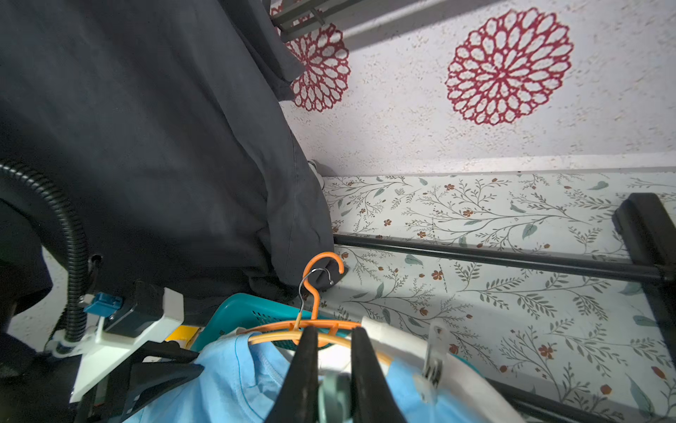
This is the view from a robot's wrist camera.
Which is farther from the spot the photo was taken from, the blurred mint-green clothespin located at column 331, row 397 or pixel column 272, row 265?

pixel column 272, row 265

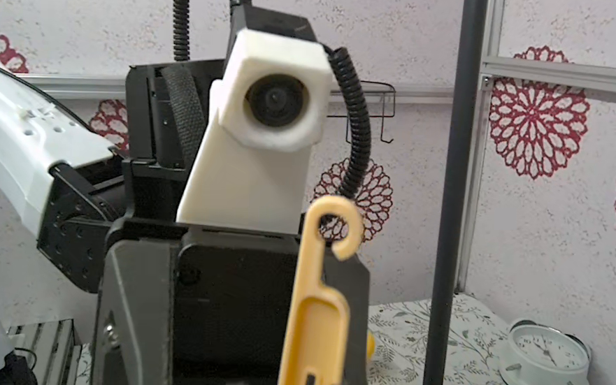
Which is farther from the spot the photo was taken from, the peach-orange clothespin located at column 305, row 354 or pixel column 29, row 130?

pixel column 29, row 130

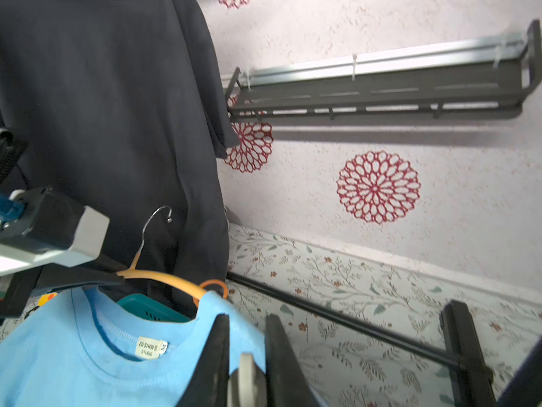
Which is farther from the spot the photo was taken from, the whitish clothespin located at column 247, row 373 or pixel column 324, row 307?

pixel column 324, row 307

